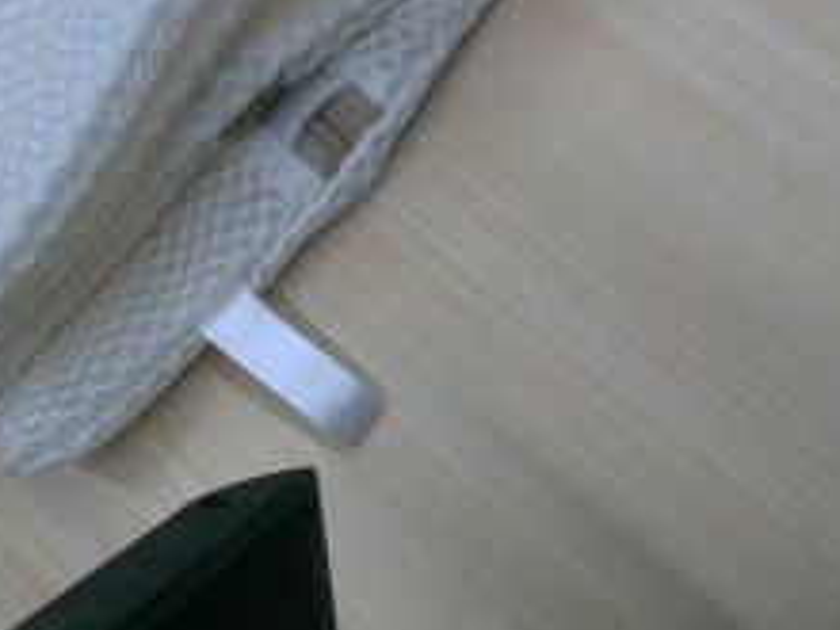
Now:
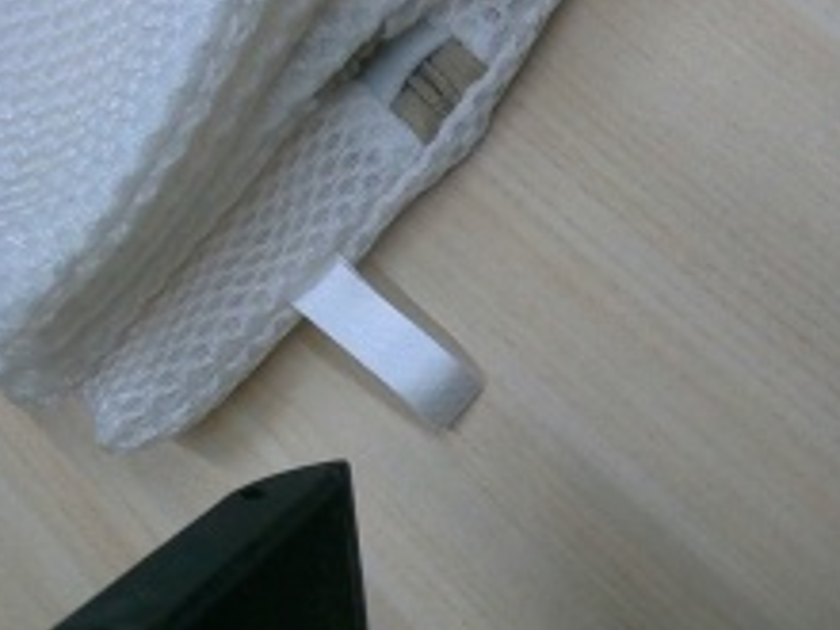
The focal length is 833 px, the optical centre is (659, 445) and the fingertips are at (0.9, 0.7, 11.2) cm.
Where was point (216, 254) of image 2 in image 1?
[122, 284]
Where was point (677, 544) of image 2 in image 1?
[569, 546]
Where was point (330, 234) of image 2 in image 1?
[235, 265]
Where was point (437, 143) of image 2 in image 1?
[337, 180]
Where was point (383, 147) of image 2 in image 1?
[285, 184]
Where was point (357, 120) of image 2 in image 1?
[259, 159]
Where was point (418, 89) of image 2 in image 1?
[318, 131]
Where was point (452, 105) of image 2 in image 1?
[351, 145]
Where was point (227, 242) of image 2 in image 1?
[133, 272]
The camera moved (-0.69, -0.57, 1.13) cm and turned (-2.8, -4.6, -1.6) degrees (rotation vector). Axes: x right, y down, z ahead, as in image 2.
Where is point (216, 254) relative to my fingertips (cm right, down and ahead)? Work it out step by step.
Same point in image 1: (122, 284)
Lens distortion: small
Without the rotation = (122, 284) rotated by (2.8, 4.6, 1.6) degrees = (212, 236)
Parallax in y = 236 - 254 = -18 px
Pixels from centre = 236 - 445 = -209 px
Depth = (focal length * move down - pixels from centre * move ahead) / parallax = (833 * (-0.57) - (-209) * 1.13) / (-18) = (-474.81 - (-236.17)) / (-18) = -238.64 / (-18) = 13.3 cm
Right of the camera = (x - centre x) * depth / focal length = (216 - 659) * 13.3 / 833 = -7.1 cm
Down from the camera = (y - centre y) * depth / focal length = (254 - 445) * 13.3 / 833 = -3.0 cm
From the fingertips = (right, down, depth) - fingertips = (-7.1, -3.0, 13.3) - (0.9, 0.7, 11.2) = (-8.0, -3.7, 2.1) cm
If I closed now, would that point be between the fingertips? no
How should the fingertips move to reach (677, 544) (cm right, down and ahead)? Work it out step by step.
Same point in image 1: (569, 546)
Lens distortion: small
Without the rotation = (569, 546) rotated by (2.8, 4.6, 1.6) degrees = (634, 503)
Parallax in x = 634 - 677 = -43 px
Pixels from centre = 634 - 659 = -25 px
Depth = (focal length * move right - pixels from centre * move ahead) / parallax = (833 * (-0.69) - (-25) * 1.13) / (-43) = (-574.77 - (-28.25)) / (-43) = -546.52 / (-43) = 12.7 cm
Right of the camera = (x - centre x) * depth / focal length = (677 - 659) * 12.7 / 833 = 0.3 cm
Down from the camera = (y - centre y) * depth / focal length = (544 - 445) * 12.7 / 833 = 1.5 cm
From the fingertips = (right, down, depth) - fingertips = (0.3, 1.5, 12.7) - (0.9, 0.7, 11.2) = (-0.6, 0.8, 1.5) cm
If I closed now, would that point be between the fingertips? maybe
